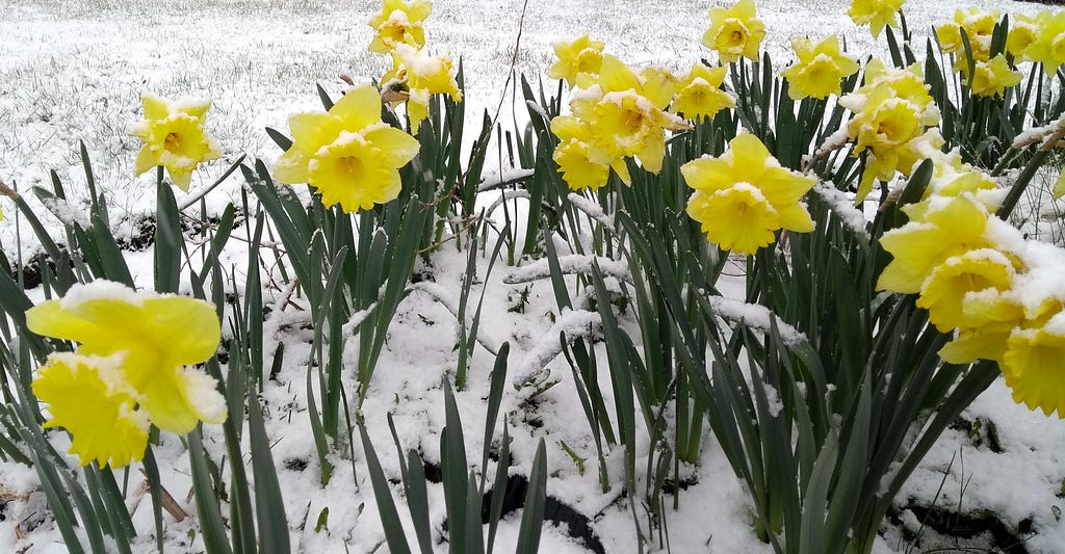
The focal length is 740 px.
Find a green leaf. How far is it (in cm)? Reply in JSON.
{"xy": [265, 486], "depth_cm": 36.7}
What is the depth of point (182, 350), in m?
0.310
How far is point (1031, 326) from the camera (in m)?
0.332
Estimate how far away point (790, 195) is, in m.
0.478
